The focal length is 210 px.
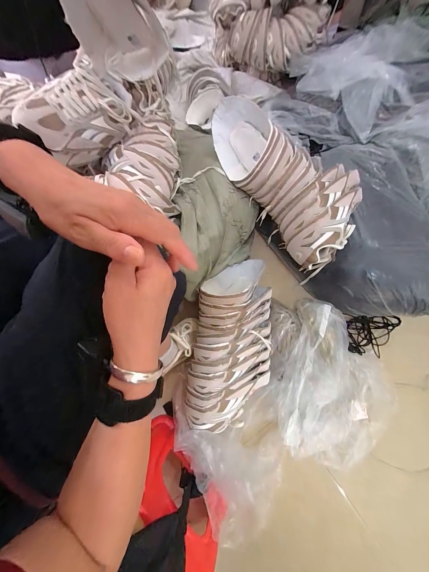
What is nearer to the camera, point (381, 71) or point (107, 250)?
point (107, 250)

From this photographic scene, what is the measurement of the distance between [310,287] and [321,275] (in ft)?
0.18

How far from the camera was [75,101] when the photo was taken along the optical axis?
0.41 metres

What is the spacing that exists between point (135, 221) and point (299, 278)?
607 millimetres

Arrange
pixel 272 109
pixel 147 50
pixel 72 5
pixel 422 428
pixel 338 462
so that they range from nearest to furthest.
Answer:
pixel 72 5 → pixel 147 50 → pixel 338 462 → pixel 422 428 → pixel 272 109

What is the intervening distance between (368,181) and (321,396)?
0.63 meters

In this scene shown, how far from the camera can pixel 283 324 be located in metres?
0.61

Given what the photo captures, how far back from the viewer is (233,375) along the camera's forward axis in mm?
522

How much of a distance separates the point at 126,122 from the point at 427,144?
0.88 m

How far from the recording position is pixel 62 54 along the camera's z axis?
0.73 metres

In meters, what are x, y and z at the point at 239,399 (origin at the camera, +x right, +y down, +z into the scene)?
(0.063, 0.286, 0.527)

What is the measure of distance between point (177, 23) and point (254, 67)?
467 mm

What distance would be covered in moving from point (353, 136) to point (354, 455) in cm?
98.9

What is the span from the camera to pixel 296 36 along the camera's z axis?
2.621 feet

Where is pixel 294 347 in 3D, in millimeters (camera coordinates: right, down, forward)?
(222, 170, 577)

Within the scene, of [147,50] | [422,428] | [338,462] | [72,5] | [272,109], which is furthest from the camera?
[272,109]

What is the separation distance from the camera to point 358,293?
576mm

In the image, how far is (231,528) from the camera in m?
0.45

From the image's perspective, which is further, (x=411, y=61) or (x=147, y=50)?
(x=411, y=61)

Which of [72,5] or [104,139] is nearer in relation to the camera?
[72,5]

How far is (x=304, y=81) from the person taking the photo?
2.649 feet

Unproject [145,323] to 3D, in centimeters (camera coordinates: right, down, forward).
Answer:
(-6.2, 3.3, 18.6)

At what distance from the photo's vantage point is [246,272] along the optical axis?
688 mm
